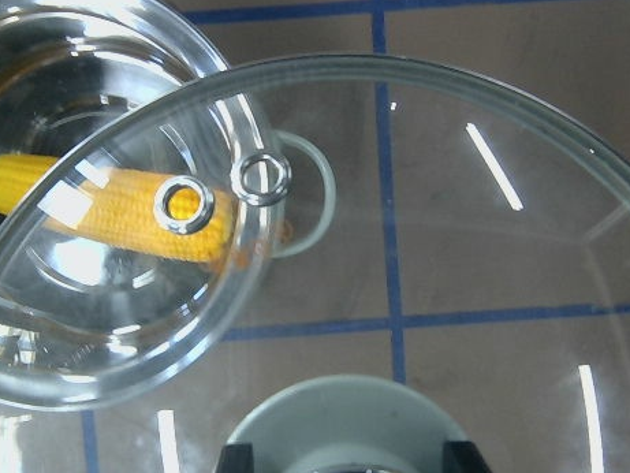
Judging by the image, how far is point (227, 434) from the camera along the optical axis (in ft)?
0.95

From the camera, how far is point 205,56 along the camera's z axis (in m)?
0.34

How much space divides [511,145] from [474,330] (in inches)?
11.24

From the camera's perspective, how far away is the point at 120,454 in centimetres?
23.6

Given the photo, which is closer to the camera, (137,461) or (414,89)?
(414,89)

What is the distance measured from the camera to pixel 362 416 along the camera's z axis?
148 mm

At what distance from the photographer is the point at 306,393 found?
0.15 meters

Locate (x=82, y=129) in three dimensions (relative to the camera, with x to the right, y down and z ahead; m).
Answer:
(-0.160, -0.074, 0.434)

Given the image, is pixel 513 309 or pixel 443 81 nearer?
pixel 443 81

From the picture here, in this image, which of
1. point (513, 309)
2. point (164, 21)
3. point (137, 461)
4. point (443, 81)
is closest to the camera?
point (443, 81)

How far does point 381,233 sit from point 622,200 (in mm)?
150

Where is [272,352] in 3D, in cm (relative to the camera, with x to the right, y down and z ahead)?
(-2.7, 7.4, 40.4)

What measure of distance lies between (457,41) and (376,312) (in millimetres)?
217

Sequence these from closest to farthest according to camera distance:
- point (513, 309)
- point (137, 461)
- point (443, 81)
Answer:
point (443, 81) < point (137, 461) < point (513, 309)

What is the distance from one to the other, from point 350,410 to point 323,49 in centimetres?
36.7

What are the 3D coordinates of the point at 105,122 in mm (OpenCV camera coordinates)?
(-144, -78, 432)

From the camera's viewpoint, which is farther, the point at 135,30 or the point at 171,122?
the point at 135,30

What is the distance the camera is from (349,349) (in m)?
0.47

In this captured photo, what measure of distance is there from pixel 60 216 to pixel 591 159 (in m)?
0.17

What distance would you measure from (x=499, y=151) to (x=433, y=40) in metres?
0.28

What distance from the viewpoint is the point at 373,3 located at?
1.534 feet

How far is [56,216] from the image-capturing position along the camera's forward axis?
20.2 cm

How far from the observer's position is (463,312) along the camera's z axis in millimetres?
500
